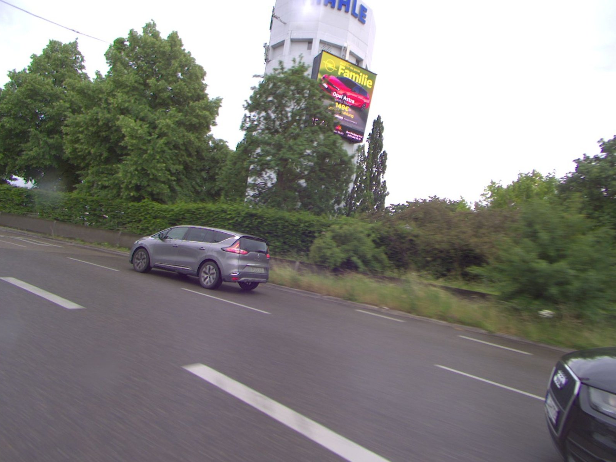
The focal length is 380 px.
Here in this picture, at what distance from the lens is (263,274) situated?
33.8 ft

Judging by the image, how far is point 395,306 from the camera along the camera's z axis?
1126 centimetres

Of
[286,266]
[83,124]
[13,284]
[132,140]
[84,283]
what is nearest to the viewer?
[13,284]

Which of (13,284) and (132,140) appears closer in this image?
(13,284)

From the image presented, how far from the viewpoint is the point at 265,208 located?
20126 millimetres

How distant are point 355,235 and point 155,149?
12404 millimetres

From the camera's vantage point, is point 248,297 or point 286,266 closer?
point 248,297

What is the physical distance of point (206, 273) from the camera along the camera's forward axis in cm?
1040

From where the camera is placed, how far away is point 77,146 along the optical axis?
75.6 feet

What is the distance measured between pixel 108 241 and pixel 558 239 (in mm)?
19631

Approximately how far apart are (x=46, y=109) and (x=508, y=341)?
29.5 meters

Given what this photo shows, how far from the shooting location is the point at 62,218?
2237 centimetres

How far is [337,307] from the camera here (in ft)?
36.4

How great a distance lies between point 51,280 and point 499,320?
35.4 feet

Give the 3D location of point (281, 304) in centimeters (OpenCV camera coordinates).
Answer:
(-68, 180, 964)

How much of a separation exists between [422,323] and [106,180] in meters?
18.7

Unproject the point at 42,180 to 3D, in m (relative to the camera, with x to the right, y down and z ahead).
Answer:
(-17.75, -3.24, 26.26)

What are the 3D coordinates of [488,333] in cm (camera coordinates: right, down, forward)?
(464, 254, 951)

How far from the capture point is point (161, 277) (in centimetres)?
1174

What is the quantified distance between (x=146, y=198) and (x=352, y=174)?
11.1 meters

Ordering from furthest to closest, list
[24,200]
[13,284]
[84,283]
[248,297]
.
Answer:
1. [24,200]
2. [248,297]
3. [84,283]
4. [13,284]

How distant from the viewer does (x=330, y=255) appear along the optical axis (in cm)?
1464

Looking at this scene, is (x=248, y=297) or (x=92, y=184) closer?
(x=248, y=297)
